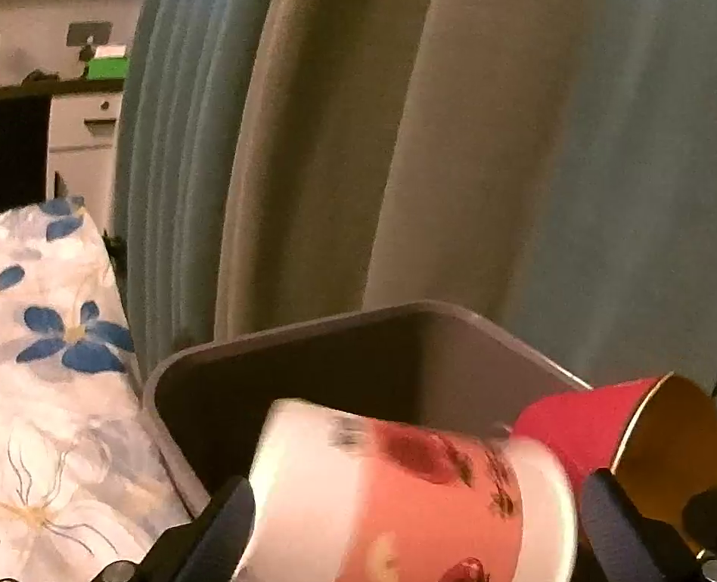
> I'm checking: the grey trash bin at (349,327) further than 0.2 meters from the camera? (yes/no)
yes
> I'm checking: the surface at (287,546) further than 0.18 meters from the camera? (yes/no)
no
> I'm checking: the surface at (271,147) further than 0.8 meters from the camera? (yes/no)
no
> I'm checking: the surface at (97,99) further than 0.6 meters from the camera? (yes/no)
yes
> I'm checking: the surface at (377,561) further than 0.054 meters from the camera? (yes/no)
yes
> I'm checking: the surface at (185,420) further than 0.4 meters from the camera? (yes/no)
no
